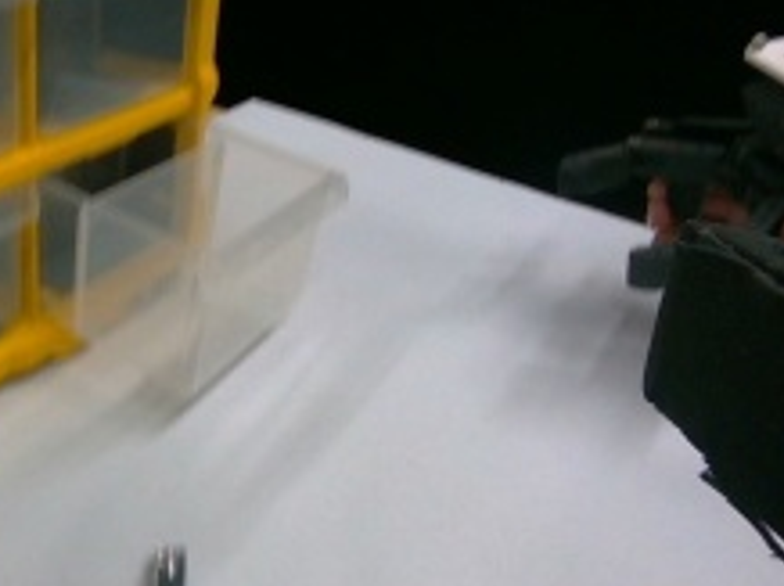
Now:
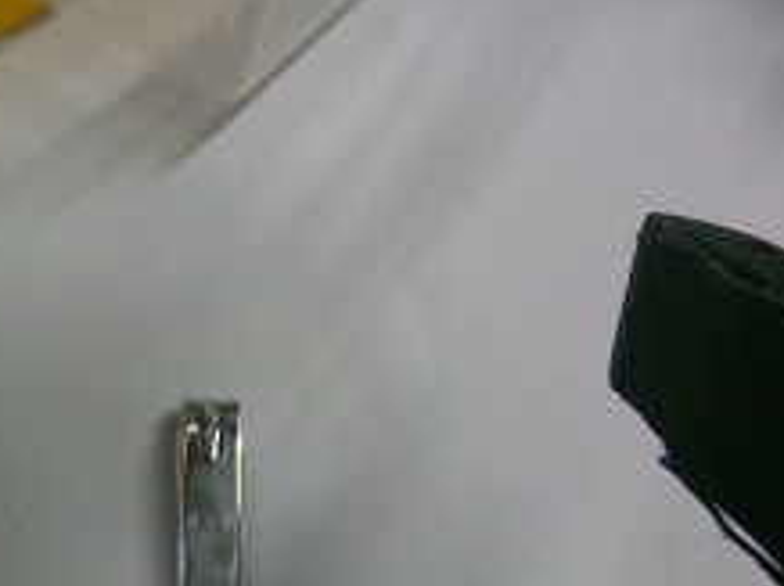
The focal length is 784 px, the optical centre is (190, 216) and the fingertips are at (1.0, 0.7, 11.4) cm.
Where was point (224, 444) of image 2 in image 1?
[177, 571]
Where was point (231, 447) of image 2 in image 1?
[181, 573]
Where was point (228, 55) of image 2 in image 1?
[185, 369]
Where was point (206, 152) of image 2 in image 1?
[175, 427]
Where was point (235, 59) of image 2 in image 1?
[189, 371]
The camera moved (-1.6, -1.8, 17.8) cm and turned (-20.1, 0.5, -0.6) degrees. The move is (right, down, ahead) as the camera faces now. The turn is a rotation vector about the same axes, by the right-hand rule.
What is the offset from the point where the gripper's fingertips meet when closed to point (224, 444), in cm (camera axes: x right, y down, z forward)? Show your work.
In image 1: (177, 571)
Lens distortion: small
With the camera's turn undone = (177, 571) rotated by (20.1, -0.5, 0.6) degrees = (169, 274)
Parallax in y = 274 − 444 = -170 px
Pixels from centre = 274 − 216 = 58 px
Depth = (focal length × move down − pixels from centre × move ahead) ÷ parallax = (784 × (-1.8) − 58 × 17.8) ÷ (-170) = (-1411.2 − 1032.4) ÷ (-170) = -2443.6 ÷ (-170) = 14.4 cm
Right of the camera = (x − centre x) × depth ÷ focal length = (224 − 190) × 14.4 ÷ 784 = 0.6 cm
Down from the camera = (y − centre y) × depth ÷ focal length = (444 − 216) × 14.4 ÷ 784 = 4.2 cm
Offset = (right, down, depth) − fingertips = (0.6, 4.2, 14.4) − (1.0, 0.7, 11.4) = (-0.4, 3.5, 3.0) cm
Between the fingers? no
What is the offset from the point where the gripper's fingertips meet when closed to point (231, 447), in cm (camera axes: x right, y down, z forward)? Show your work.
In image 1: (181, 573)
Lens distortion: small
With the camera's turn undone = (181, 573) rotated by (20.1, -0.5, 0.6) degrees = (173, 276)
Parallax in y = 276 − 447 = -171 px
Pixels from centre = 276 − 216 = 60 px
Depth = (focal length × move down − pixels from centre × move ahead) ÷ parallax = (784 × (-1.8) − 60 × 17.8) ÷ (-171) = (-1411.2 − 1068) ÷ (-171) = -2479.2 ÷ (-171) = 14.5 cm
Right of the camera = (x − centre x) × depth ÷ focal length = (231 − 190) × 14.5 ÷ 784 = 0.8 cm
Down from the camera = (y − centre y) × depth ÷ focal length = (447 − 216) × 14.5 ÷ 784 = 4.3 cm
Offset = (right, down, depth) − fingertips = (0.8, 4.3, 14.5) − (1.0, 0.7, 11.4) = (-0.2, 3.6, 3.1) cm
Between the fingers? no
